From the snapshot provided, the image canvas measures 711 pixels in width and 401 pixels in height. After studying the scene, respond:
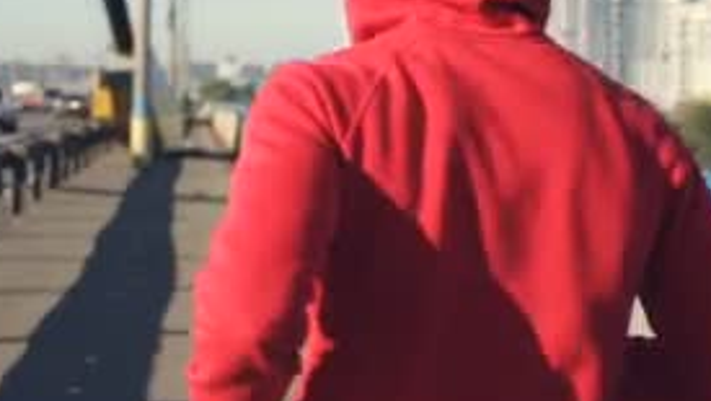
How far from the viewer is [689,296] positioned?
2.47 meters

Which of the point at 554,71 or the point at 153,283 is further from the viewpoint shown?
the point at 153,283

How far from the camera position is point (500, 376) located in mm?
2240

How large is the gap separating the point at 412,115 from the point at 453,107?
0.06 metres

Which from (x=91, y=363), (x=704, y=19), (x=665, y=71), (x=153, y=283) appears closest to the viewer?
(x=91, y=363)

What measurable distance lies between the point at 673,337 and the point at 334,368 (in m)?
0.53

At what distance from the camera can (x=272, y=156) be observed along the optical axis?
215 cm

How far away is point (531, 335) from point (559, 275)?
0.27 feet

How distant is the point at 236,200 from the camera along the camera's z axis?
219cm

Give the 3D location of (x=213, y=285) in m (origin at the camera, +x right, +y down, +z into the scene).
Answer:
(-0.17, 0.10, 2.17)

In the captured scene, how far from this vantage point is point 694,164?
8.05ft

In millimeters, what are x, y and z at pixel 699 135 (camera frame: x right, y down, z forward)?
(5580, -1054, 28949)

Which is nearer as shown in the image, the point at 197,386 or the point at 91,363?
the point at 197,386

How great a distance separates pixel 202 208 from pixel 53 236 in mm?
5446

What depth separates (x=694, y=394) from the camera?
253 centimetres

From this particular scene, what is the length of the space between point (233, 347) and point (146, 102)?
1414 inches

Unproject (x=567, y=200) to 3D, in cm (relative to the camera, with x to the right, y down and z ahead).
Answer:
(27, 0, 225)

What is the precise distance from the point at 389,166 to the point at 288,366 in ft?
0.90

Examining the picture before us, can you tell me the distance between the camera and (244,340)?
214 centimetres

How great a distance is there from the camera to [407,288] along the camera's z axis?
87.3 inches

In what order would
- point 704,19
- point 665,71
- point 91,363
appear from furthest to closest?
point 704,19, point 665,71, point 91,363

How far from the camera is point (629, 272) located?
2.31 metres

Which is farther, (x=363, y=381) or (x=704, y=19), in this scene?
(x=704, y=19)
